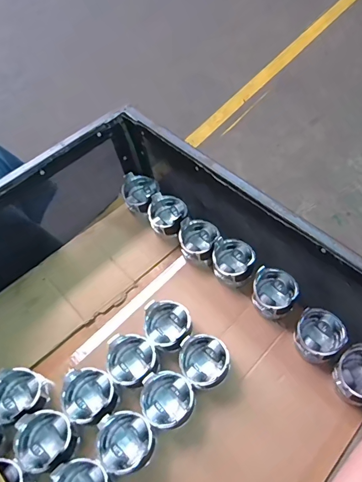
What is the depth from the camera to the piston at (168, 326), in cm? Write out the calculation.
Edges: (167, 300), (167, 351)
Real span across the line of sight: about 9.6 cm
Span in the image = 351 - 300 = 51 px
Focal length: about 360 px
Distance = focal length * real span / span in the image = 360 * 9.6 / 51 = 67.8 cm
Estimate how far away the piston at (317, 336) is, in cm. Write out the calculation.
Edges: (318, 308), (318, 364)
Real span across the line of sight: about 10.5 cm
Span in the image = 364 - 308 = 56 px
Distance = focal length * real span / span in the image = 360 * 10.5 / 56 = 67.5 cm
